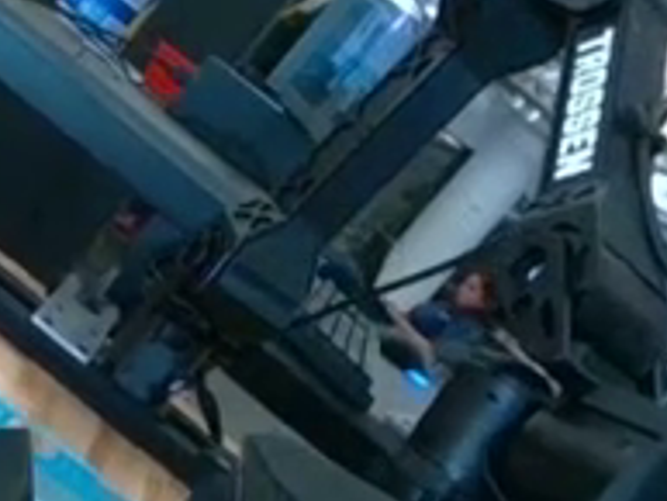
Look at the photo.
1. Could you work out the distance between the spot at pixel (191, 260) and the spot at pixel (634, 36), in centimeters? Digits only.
29.5
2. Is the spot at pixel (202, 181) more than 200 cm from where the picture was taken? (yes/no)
no
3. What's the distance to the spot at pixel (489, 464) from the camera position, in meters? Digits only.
0.518
